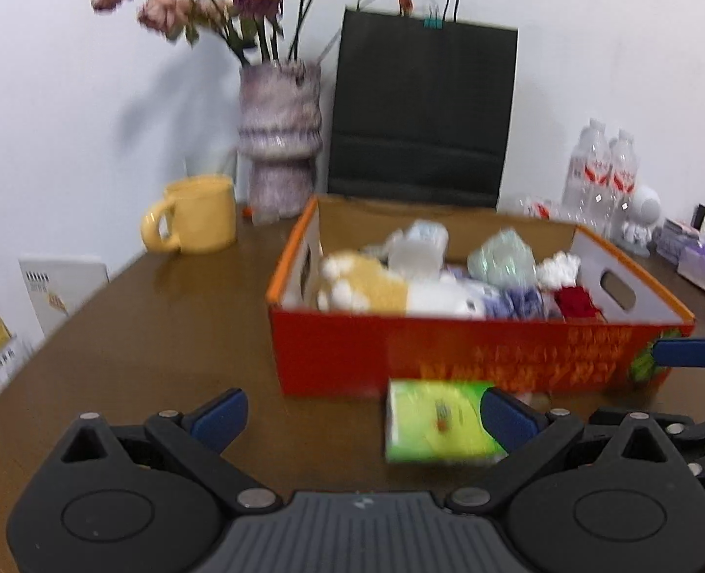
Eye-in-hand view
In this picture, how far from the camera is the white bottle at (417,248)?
Depth: 298 mm.
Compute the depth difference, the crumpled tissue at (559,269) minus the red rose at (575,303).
67 mm, approximately.
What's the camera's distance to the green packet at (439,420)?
About 188 mm.
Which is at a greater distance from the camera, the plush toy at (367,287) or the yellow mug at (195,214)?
The yellow mug is more distant.
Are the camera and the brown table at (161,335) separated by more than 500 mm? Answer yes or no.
no
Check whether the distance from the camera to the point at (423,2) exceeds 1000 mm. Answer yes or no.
no
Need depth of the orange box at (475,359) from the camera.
I'd say 207 mm.
